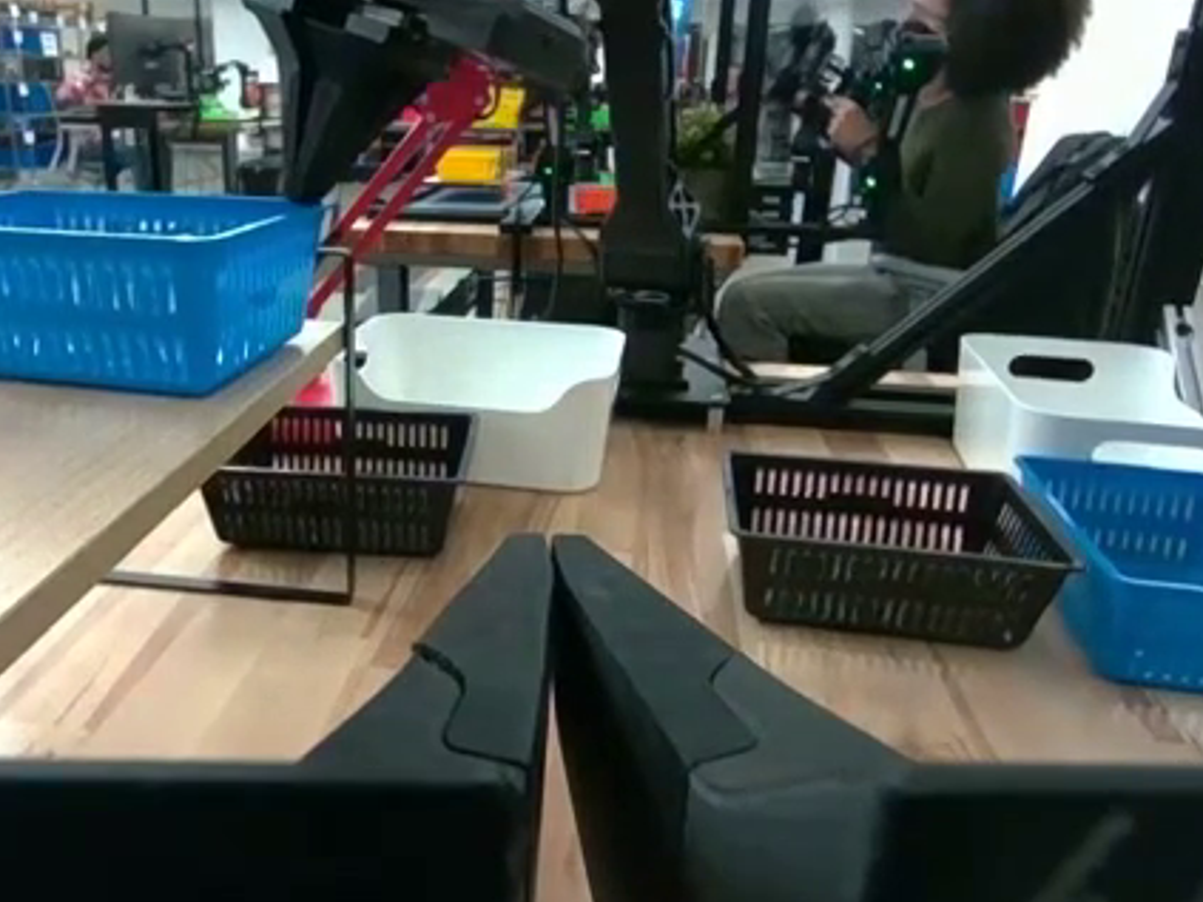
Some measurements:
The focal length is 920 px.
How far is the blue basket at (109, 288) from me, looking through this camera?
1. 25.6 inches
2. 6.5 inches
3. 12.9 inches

3. 12.9 inches

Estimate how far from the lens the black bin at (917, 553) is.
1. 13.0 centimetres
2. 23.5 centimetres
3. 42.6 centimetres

3. 42.6 centimetres

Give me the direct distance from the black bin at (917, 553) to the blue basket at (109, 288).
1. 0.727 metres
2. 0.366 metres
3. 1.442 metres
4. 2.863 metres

2. 0.366 metres

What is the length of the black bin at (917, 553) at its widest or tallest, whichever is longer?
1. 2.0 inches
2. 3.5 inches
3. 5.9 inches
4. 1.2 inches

3. 5.9 inches

